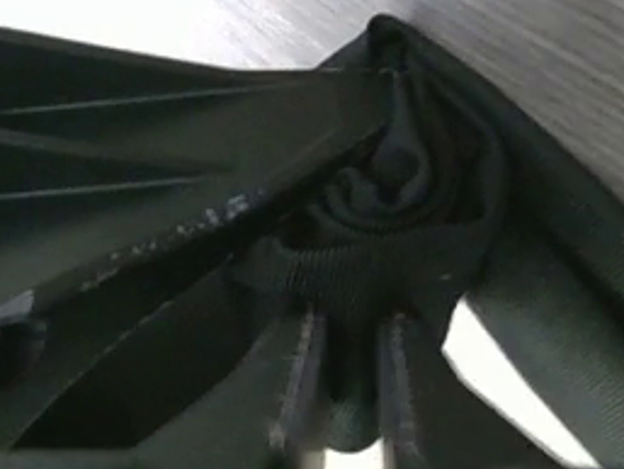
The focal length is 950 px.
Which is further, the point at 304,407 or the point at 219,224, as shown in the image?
the point at 219,224

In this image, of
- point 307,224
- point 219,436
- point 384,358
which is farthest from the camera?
point 307,224

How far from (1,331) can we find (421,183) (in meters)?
0.066

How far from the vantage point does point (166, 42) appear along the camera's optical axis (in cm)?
28.6

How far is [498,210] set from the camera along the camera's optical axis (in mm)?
148

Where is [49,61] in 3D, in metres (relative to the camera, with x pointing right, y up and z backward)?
(-0.043, 0.029, -0.159)

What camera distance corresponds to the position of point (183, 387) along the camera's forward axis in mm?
149

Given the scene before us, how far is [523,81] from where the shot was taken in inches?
5.75

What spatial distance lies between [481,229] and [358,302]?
0.022 meters

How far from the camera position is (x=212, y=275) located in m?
0.144

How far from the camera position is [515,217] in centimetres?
15.5

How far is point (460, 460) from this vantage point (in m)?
0.083

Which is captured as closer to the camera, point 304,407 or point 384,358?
point 304,407

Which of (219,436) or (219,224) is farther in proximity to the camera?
(219,224)

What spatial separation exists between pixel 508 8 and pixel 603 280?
4.4cm

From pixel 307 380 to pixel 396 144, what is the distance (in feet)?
0.188

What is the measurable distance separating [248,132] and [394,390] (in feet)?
0.211

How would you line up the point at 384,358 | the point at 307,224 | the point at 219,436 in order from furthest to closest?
the point at 307,224 → the point at 384,358 → the point at 219,436

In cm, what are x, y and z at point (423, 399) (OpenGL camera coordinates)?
(1.2, -1.7, -10.0)

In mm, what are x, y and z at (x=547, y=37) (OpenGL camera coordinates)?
(35, 29, -137)

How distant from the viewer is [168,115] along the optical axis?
0.162 meters

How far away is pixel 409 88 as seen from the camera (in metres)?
0.160

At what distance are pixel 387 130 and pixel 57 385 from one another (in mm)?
66
